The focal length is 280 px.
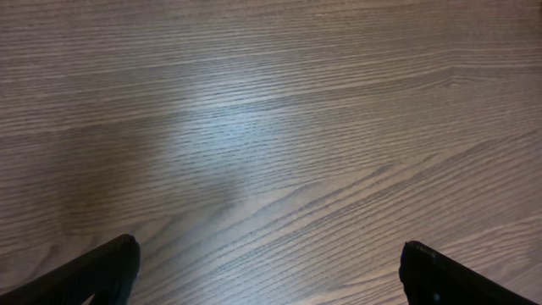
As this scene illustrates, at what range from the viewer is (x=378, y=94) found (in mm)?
312

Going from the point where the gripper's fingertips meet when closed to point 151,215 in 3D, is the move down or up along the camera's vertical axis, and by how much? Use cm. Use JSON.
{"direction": "down", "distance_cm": 2.1}

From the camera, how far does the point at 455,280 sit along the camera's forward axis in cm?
6.8

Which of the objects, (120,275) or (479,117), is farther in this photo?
(479,117)

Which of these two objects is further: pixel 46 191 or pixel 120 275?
pixel 46 191

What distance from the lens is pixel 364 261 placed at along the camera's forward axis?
1.029 ft

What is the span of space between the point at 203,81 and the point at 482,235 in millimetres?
411

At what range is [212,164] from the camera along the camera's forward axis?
258 millimetres

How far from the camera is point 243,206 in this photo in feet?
0.879

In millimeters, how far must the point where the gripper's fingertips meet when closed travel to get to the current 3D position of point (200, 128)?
180

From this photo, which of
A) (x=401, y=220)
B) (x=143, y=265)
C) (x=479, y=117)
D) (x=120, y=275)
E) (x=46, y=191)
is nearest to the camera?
(x=120, y=275)

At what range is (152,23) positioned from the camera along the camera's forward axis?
238mm

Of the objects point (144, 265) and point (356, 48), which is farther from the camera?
point (356, 48)

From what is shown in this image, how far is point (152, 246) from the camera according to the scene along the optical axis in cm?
24.4

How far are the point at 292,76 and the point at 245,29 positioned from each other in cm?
6.4

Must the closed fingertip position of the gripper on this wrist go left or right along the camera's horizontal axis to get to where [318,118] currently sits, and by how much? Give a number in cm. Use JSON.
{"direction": "right", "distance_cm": 5.0}

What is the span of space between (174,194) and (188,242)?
47 mm

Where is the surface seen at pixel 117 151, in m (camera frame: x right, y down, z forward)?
(-0.132, -0.002, 0.233)

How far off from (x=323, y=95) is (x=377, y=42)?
9.3cm

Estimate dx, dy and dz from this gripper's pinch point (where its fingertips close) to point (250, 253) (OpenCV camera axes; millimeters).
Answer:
(-21, 65, 176)

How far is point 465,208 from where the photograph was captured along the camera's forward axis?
36.0 centimetres

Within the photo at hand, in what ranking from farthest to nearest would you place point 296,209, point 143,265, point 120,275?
point 296,209
point 143,265
point 120,275

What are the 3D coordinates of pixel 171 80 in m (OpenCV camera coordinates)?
(-0.090, -0.065, 0.244)

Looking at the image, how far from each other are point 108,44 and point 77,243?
16.8 cm

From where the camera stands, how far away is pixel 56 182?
22.0cm

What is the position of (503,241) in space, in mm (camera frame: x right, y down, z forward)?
(328, 124, 385)

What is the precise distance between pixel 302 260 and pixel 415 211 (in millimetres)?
155
